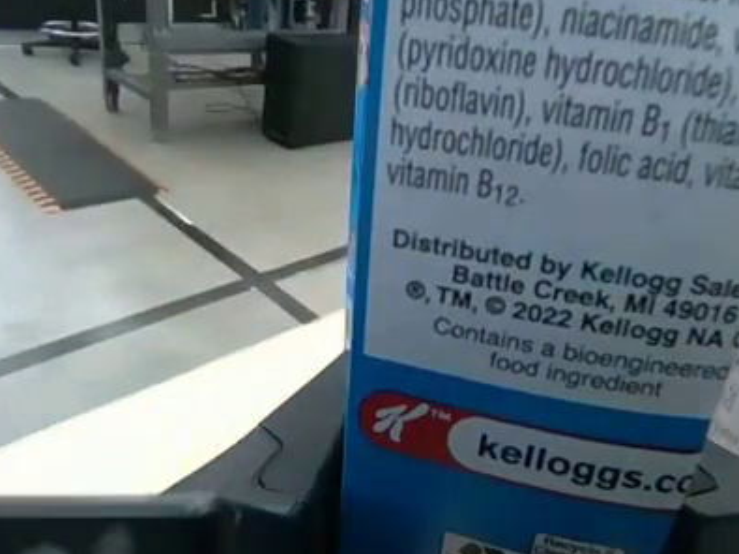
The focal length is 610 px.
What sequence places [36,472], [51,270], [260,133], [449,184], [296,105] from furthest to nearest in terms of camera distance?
[260,133]
[296,105]
[51,270]
[36,472]
[449,184]

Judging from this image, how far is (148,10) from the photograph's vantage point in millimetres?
3276

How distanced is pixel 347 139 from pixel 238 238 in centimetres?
135.3

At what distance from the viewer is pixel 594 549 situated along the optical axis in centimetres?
6.2

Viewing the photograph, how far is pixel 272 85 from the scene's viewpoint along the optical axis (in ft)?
10.82

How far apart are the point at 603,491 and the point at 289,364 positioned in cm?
15.5

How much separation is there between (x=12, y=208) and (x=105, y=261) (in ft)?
1.89

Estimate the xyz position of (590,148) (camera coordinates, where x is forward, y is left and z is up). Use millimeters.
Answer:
(48, -18, 10)

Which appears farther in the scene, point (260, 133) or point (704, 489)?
point (260, 133)

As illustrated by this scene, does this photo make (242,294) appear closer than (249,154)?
Yes

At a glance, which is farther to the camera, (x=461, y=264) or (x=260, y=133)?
(x=260, y=133)

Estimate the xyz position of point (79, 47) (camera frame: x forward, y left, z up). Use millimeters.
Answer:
(4516, 2106, 1673)

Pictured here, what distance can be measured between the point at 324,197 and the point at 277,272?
763 millimetres

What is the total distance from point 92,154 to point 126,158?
162 millimetres

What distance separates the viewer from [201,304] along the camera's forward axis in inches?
80.26

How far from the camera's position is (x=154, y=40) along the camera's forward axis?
3.26 metres

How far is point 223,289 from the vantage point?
7.015 feet

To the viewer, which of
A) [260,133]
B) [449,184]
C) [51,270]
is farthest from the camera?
[260,133]

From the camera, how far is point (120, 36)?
366.9 cm

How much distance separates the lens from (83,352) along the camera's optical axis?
5.739 ft

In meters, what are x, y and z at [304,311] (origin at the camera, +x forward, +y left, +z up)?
(2.068, 0.217, -0.116)

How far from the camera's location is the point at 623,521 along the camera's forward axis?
2.37 inches

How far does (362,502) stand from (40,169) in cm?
316.0
